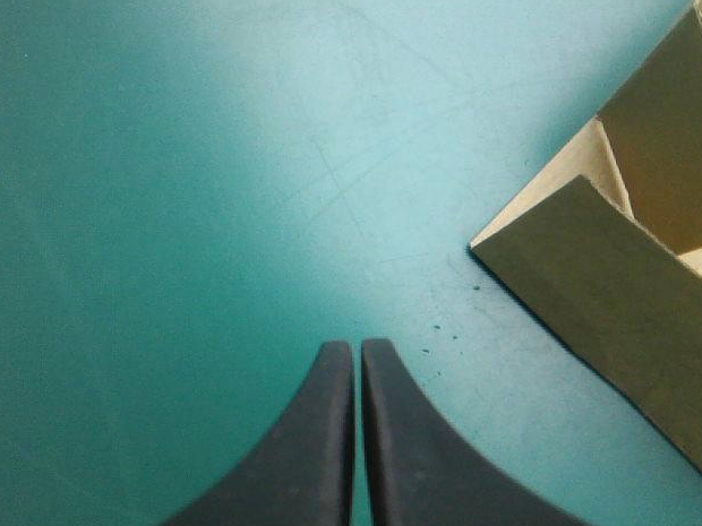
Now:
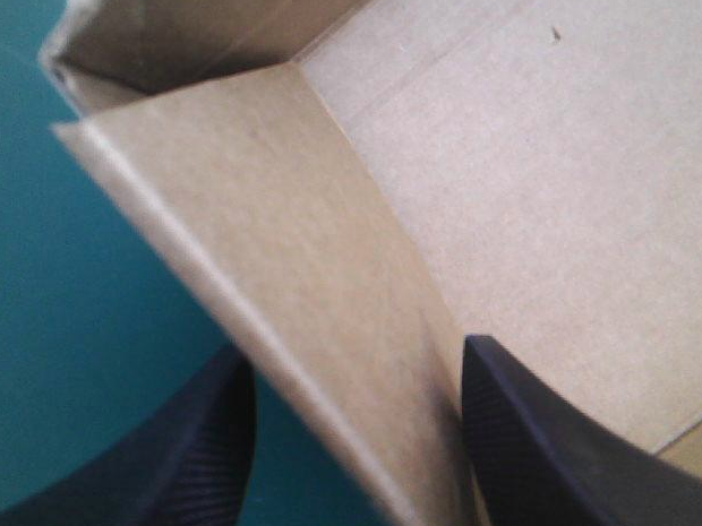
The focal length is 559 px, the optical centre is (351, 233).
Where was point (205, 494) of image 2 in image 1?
on the gripper
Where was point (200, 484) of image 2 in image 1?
on the gripper
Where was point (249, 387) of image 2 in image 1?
on the gripper
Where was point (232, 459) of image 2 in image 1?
on the gripper
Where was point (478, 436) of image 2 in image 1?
on the gripper
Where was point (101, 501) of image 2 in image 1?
on the gripper
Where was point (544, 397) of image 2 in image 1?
on the gripper
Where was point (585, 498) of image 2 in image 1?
on the gripper
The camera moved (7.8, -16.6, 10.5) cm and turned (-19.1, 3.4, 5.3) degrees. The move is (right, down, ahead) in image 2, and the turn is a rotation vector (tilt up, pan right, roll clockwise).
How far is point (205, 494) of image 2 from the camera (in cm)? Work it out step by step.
Same point in image 1: it moves with the camera, so can't triangulate
Depth ≈ 8.6 cm
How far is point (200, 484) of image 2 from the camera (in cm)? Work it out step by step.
Same point in image 1: it moves with the camera, so can't triangulate
Depth ≈ 8.4 cm
